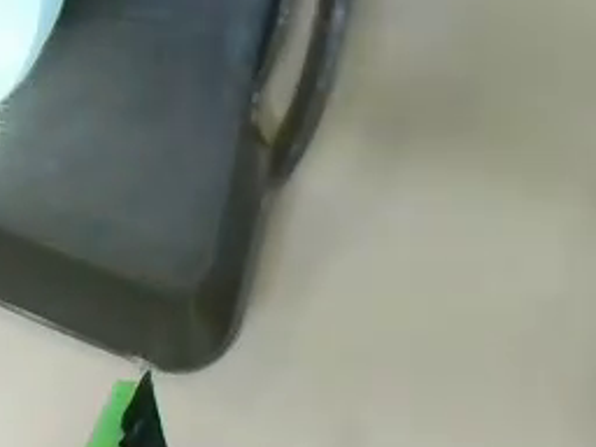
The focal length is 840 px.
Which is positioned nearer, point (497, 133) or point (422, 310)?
point (497, 133)

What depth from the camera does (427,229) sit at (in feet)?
0.971

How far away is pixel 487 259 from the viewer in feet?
0.968

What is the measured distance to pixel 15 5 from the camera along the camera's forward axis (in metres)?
0.235

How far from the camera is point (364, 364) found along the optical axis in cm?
33.0

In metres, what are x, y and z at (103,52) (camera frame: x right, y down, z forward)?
(-0.071, -0.060, 0.295)

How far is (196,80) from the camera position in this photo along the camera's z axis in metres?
0.290

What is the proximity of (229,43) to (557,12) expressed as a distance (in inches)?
4.29

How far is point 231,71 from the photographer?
0.935 ft

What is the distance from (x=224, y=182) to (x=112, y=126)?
4.7 cm

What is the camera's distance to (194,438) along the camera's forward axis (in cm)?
37.6

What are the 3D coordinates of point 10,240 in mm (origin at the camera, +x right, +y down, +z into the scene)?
(-122, 9, 344)

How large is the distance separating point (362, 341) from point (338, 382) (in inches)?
0.95

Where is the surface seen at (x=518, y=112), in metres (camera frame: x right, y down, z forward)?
(0.071, -0.036, 0.268)

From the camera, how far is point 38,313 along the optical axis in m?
0.330

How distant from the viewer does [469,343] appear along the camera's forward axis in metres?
0.313

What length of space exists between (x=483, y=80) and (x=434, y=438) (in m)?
0.154

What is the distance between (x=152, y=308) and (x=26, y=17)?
0.137 m

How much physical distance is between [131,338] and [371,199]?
11.1 cm
